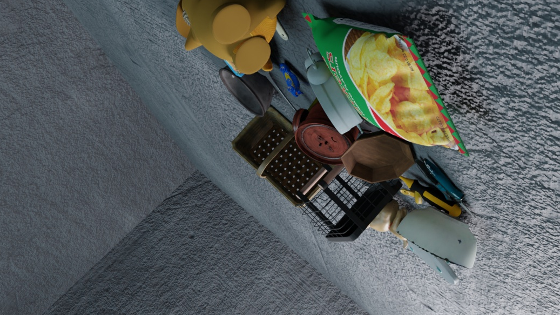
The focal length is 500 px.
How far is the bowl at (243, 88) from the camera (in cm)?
115.1
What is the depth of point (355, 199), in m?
1.016
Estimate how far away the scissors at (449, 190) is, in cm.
86.9
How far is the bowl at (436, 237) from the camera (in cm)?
92.8
